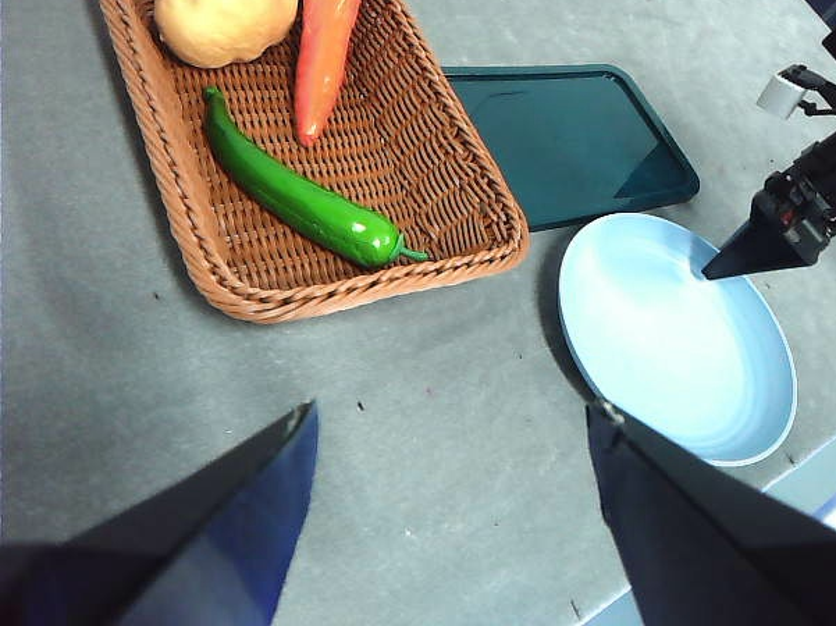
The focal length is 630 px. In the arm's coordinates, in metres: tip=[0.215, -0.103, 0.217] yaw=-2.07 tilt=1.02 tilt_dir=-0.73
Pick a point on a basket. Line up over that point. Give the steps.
Basket: pixel (458, 259)
Spot straight below the gripper: (298, 599)
Gap right in the image: about 0.053 m
Gap up in the image: about 0.158 m
Image right, in the arm's axes = (cos(yaw), sin(yaw)) = (cos(-2.07), sin(-2.07)) = (-0.479, -0.878)
Image up, in the arm's axes = (-sin(yaw), cos(yaw)) = (0.878, -0.479)
Move = gap right * image right + gap up * image up = 0.053 * (-0.479, -0.878) + 0.158 * (0.878, -0.479) = (0.113, -0.122) m
New position = tip + move = (0.215, -0.103) + (0.113, -0.122) = (0.328, -0.225) m
Distance to move = sqrt(0.113^2 + (-0.122)^2) = 0.166 m
Already lined up (within 0.02 m)? 0.166 >= 0.02, so no
